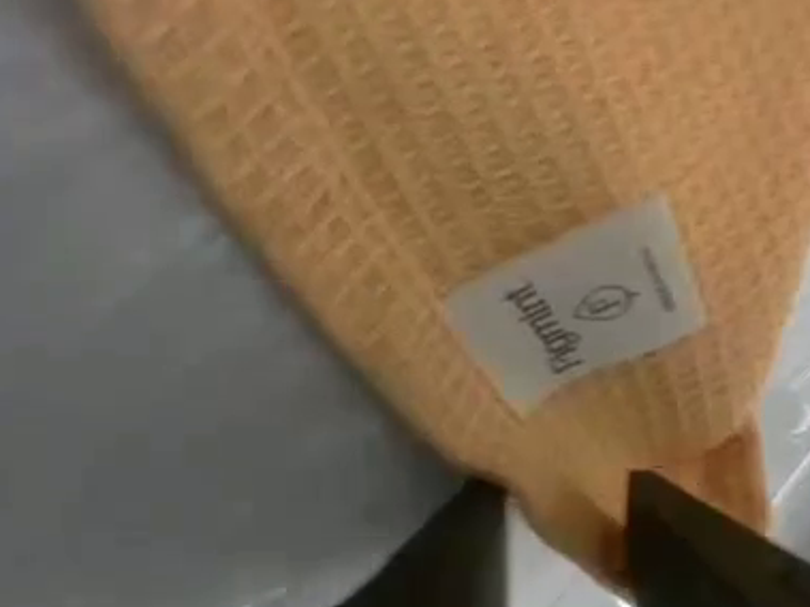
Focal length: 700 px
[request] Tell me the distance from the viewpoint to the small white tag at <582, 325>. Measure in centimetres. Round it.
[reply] The camera is 10 centimetres from the small white tag at <582, 325>.
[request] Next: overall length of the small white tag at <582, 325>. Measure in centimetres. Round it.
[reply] It's about 4 centimetres long.
